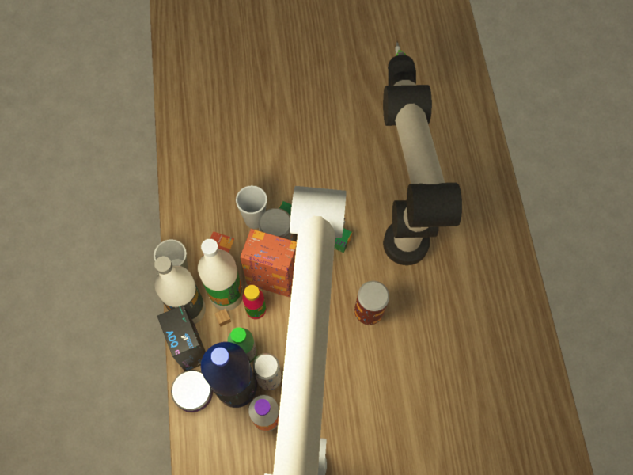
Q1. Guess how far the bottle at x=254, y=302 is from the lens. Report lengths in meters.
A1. It's 1.44 m away.

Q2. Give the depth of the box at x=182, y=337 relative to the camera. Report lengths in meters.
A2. I'd estimate 1.36 m.

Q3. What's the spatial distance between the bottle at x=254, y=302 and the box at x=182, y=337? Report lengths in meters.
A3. Around 0.17 m, point to point.

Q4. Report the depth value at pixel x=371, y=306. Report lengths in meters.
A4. Its depth is about 1.42 m.

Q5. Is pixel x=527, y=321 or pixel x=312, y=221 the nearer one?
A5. It's pixel x=312, y=221.

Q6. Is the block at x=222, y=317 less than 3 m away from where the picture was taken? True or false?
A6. True.

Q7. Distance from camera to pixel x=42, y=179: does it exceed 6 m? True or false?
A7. False.

